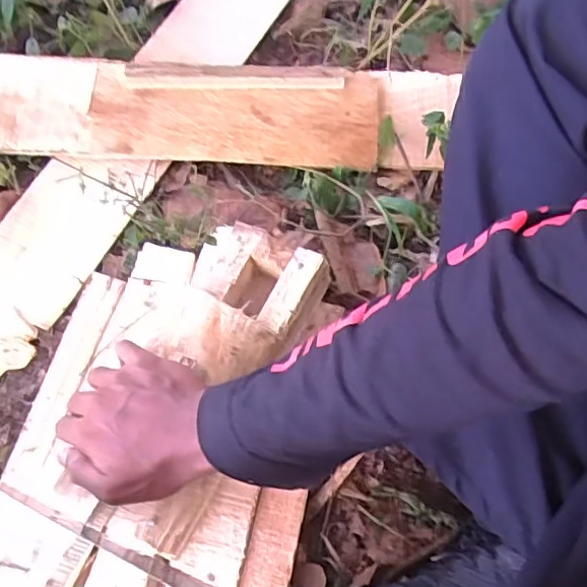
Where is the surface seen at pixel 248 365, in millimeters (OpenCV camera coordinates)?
(-35, 55, 464)

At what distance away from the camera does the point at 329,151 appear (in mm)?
628

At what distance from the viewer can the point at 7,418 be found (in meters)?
0.54

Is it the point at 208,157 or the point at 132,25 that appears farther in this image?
the point at 132,25

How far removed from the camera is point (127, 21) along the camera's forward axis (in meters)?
0.69

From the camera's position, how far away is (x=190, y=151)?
0.63 m

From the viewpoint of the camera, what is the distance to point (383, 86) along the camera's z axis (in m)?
0.64

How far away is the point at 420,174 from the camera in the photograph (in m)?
0.64

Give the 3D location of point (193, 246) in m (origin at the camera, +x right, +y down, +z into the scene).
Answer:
(-0.099, -0.047, 0.592)

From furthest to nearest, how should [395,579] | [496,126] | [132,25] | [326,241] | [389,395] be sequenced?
[132,25], [326,241], [395,579], [496,126], [389,395]

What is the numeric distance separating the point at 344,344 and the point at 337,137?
0.36 metres

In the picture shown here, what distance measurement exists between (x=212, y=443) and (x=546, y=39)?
13.12 inches

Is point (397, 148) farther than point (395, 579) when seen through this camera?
Yes

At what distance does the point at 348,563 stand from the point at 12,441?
1.021 ft

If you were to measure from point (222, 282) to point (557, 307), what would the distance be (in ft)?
1.01

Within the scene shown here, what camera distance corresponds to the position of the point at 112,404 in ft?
1.34

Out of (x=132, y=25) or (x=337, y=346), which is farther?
(x=132, y=25)

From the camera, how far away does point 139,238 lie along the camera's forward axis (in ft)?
1.99

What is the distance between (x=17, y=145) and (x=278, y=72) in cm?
28.5

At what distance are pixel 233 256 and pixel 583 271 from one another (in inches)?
12.69

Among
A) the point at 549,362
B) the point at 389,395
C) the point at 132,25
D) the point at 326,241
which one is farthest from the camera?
the point at 132,25

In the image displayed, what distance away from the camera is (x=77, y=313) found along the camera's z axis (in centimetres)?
56.2

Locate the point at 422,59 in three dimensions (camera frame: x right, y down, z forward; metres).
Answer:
(0.145, -0.263, 0.672)
